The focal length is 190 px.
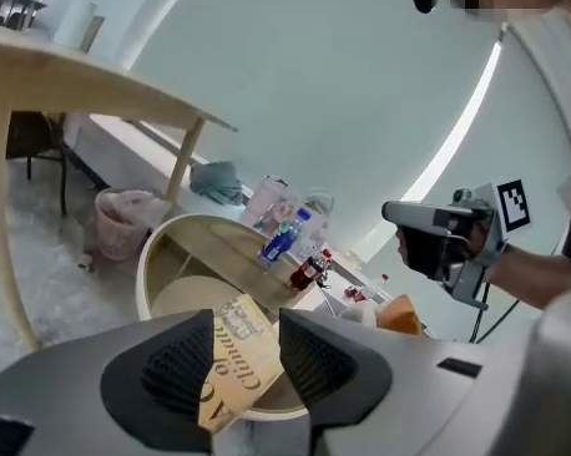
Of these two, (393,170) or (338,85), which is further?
(393,170)

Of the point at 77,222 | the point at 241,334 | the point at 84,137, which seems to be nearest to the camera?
the point at 241,334

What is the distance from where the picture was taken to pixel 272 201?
0.772 meters

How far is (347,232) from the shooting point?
104.0 cm

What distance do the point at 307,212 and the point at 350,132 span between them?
0.547 meters

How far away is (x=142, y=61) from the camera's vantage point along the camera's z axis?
669 mm

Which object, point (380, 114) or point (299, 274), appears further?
point (380, 114)

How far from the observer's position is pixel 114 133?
2.173 feet

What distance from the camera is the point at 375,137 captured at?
836 millimetres

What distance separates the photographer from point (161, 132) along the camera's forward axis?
0.890 metres

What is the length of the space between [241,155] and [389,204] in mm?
831

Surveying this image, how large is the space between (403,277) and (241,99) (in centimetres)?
130.2

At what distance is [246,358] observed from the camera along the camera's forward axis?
27.1 cm

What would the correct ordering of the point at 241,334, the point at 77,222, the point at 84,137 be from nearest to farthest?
the point at 241,334 < the point at 77,222 < the point at 84,137

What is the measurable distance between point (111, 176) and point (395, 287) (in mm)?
1766

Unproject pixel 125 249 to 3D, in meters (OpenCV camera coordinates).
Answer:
(-0.677, 0.106, 0.623)

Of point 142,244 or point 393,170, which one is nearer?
point 142,244

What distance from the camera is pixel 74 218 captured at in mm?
557

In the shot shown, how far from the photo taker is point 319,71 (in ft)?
2.402

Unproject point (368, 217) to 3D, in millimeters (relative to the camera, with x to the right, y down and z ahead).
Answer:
(441, -53, 993)

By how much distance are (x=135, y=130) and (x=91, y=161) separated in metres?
0.347

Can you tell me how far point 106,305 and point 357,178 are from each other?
1220mm

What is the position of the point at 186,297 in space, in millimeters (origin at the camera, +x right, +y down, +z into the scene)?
(-329, 245, 566)
